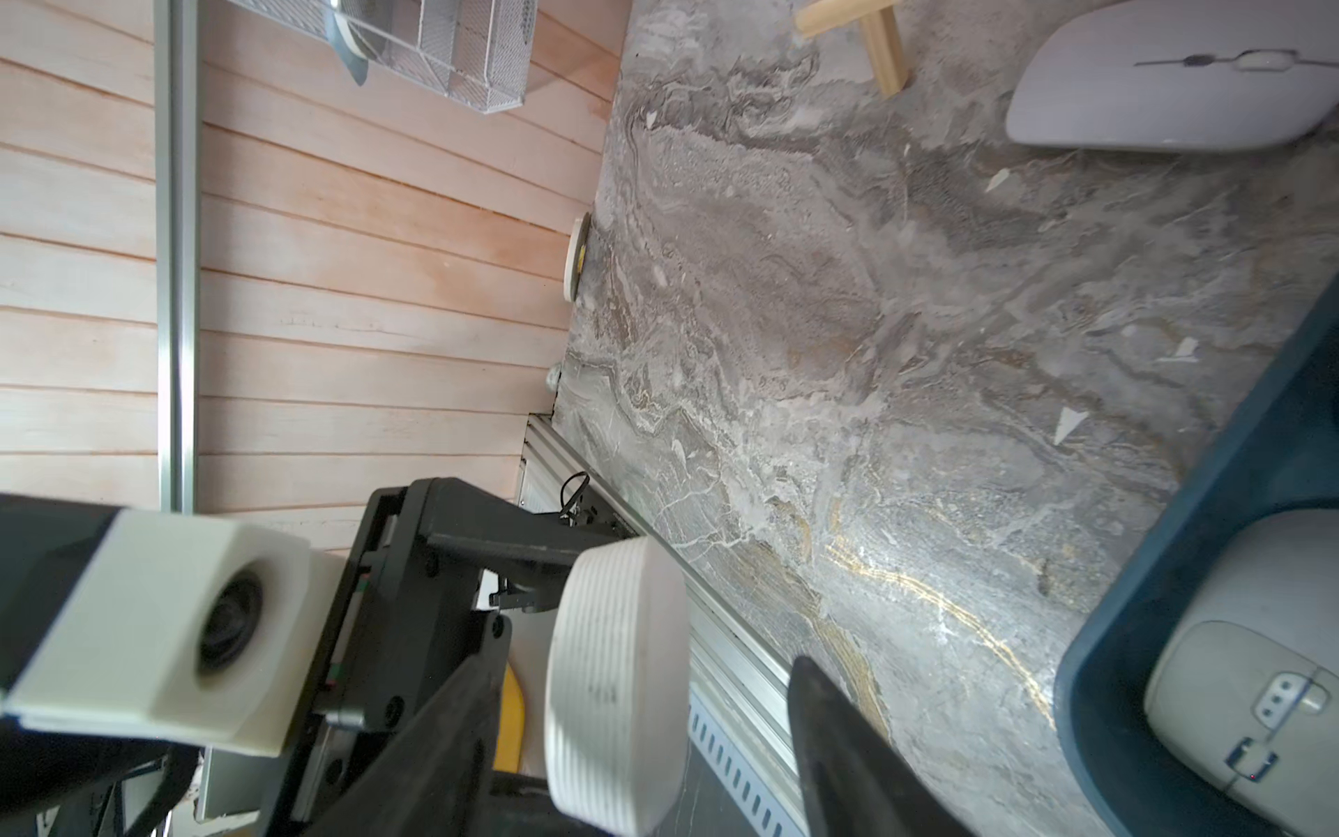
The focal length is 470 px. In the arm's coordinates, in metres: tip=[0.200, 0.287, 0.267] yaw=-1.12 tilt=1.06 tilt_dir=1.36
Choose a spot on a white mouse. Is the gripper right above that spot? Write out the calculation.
White mouse: pixel (1155, 74)
Where the gripper would land: (645, 679)
Gap right in the picture ≈ 0.056 m
Gap up in the picture ≈ 0.198 m
Picture right, in the arm's axes = (cos(yaw), sin(yaw)) = (cos(-1.12), sin(-1.12)) = (0.436, -0.900)
Picture up, in the arm's axes = (-sin(yaw), cos(yaw)) = (0.900, 0.436)
Move = gap right × picture right + gap up × picture up = 0.056 × (0.436, -0.900) + 0.198 × (0.900, 0.436) = (0.203, 0.036) m
New position = tip + move = (0.200, 0.287) + (0.203, 0.036) = (0.403, 0.323) m
Distance to move = √(0.203² + 0.036²) = 0.206 m
Lined up (within 0.02 m)? 0.206 ≥ 0.02, so no
